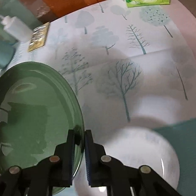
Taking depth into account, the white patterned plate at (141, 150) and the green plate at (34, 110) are 17.3cm apart.
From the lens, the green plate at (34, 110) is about 14.4cm away.
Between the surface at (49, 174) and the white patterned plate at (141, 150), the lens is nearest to the surface at (49, 174).
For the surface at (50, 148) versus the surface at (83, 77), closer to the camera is the surface at (50, 148).
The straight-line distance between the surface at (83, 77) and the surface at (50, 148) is 17.3cm.
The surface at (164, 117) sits 20.2cm from the camera.
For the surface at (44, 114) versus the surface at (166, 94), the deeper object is the surface at (166, 94).
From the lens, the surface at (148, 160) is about 18.4cm away.
